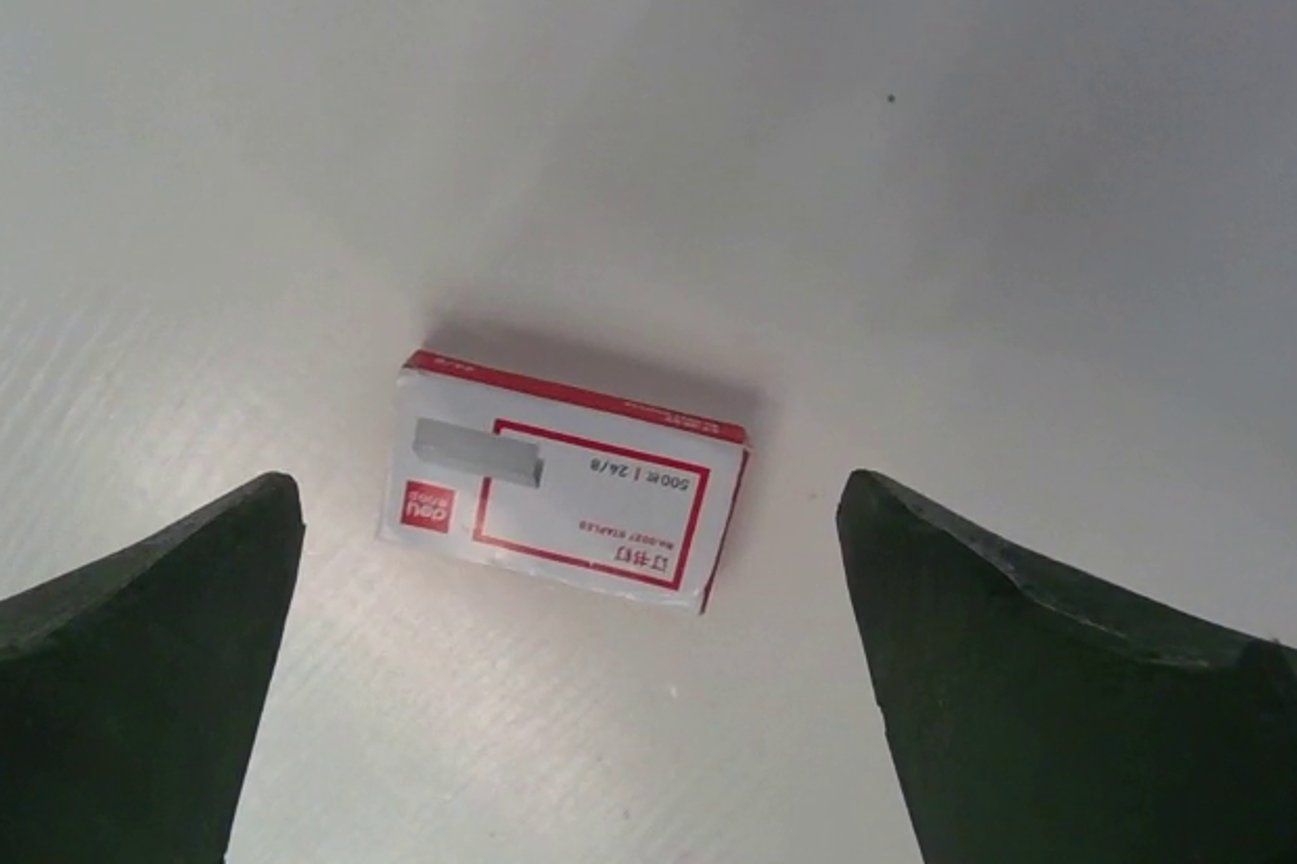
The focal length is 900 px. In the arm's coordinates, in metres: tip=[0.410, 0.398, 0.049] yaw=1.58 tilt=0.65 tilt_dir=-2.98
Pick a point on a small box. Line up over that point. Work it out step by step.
Small box: at (561, 482)
Going straight down, the gripper lands at: (586, 433)
Offset right in the picture ~ -0.004 m
Offset up in the picture ~ -0.010 m
Picture right, in the arm's axes = (cos(yaw), sin(yaw)) = (cos(1.58), sin(1.58)) = (-0.009, 1.000)
Picture up, in the arm's axes = (-sin(yaw), cos(yaw)) = (-1.000, -0.009)
Move = offset right * picture right + offset up * picture up = -0.004 * (-0.009, 1.000) + (-0.010) * (-1.000, -0.009) = (0.010, -0.004) m
New position = tip + move = (0.410, 0.398) + (0.010, -0.004) = (0.420, 0.394) m
Distance to move = sqrt(0.010**2 + (-0.004)**2) = 0.011 m
Lined up before the move (within 0.02 m)? 0.011 < 0.02, so yes
